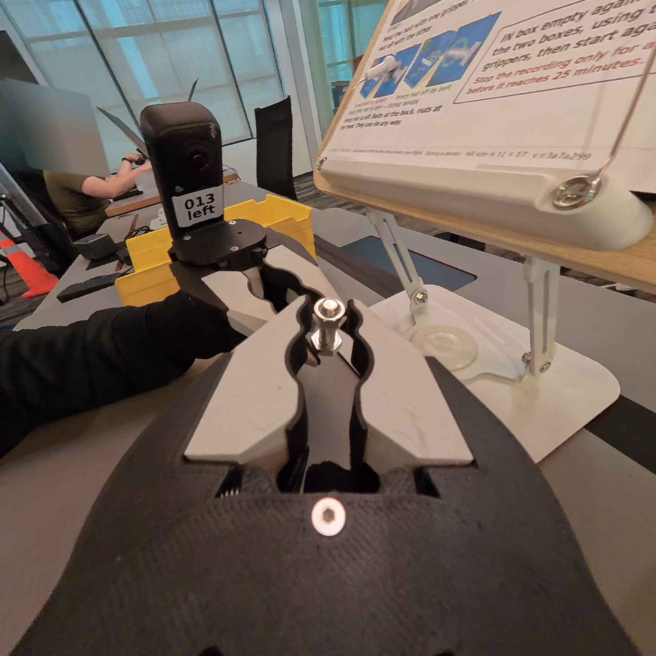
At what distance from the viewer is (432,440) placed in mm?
67

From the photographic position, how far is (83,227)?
1810mm

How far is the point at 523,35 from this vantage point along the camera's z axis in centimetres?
13.5

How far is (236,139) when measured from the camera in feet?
14.487

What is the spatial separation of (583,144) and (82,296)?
2.809ft

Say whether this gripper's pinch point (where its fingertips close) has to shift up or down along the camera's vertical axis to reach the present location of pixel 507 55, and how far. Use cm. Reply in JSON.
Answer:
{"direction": "up", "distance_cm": 12.4}

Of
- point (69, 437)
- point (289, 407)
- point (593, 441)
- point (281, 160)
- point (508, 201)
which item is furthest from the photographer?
point (281, 160)

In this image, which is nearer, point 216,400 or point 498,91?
point 216,400

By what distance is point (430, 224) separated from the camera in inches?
6.31

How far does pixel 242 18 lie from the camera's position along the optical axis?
3.767m

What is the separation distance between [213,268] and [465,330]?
0.820 feet

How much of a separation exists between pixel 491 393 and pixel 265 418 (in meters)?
0.222

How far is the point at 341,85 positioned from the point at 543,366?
221.75 inches

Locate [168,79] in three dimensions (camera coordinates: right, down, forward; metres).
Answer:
(-2.173, -3.376, 3.743)

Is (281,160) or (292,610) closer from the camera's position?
(292,610)

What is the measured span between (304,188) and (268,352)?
4867 millimetres

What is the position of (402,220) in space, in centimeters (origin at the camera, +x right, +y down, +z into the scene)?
(66.6, -96.3, 246.7)

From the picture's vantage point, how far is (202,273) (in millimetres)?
197

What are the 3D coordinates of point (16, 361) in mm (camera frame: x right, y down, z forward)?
(-305, 33, 269)

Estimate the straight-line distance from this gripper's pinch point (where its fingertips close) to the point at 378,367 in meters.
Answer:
0.071

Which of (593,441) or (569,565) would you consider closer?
(569,565)

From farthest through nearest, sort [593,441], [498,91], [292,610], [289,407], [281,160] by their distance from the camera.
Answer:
1. [281,160]
2. [593,441]
3. [498,91]
4. [289,407]
5. [292,610]

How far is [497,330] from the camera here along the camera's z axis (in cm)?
28.4

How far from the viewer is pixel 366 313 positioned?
11.9 cm

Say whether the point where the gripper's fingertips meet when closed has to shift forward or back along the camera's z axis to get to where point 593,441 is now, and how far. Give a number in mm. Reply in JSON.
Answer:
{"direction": "forward", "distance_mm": 38}

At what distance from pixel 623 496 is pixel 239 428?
233mm

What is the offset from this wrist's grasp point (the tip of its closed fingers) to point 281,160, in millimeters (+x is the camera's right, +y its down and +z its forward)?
(-244, -862, 1287)
